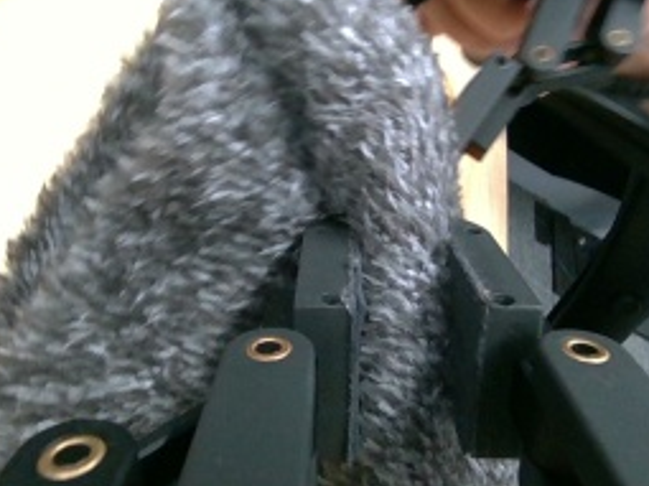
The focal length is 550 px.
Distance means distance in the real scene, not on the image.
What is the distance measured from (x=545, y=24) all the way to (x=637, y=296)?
0.395 meters

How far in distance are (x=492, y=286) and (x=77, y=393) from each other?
0.068 m

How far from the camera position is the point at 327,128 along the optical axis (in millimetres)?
85

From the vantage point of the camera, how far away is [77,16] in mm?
306

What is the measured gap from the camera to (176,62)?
0.084m

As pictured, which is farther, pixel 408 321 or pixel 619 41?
pixel 619 41

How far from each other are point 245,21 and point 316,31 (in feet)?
0.038

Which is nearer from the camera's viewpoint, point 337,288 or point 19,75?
point 337,288

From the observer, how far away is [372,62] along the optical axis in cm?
8.3

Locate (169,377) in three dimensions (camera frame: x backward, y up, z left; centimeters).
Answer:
(-9.0, -2.1, 2.5)

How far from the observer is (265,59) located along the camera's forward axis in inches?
3.38

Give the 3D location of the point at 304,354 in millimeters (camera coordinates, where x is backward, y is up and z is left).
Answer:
(-65, -13, 2)

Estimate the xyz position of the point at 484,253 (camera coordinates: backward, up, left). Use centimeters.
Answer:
(-8.6, -0.2, -2.5)

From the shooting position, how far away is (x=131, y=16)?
0.322 meters

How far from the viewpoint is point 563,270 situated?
4.779 feet

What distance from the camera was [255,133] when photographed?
8.7 centimetres

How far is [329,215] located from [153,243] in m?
0.029

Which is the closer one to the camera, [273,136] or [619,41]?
[273,136]

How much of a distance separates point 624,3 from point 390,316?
0.116m

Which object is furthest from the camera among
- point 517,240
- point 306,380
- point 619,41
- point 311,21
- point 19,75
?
point 517,240

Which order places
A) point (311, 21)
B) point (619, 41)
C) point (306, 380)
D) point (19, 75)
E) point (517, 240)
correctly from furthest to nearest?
point (517, 240) → point (19, 75) → point (619, 41) → point (311, 21) → point (306, 380)

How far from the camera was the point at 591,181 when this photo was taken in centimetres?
136.5

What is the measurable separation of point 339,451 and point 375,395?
0.42 inches
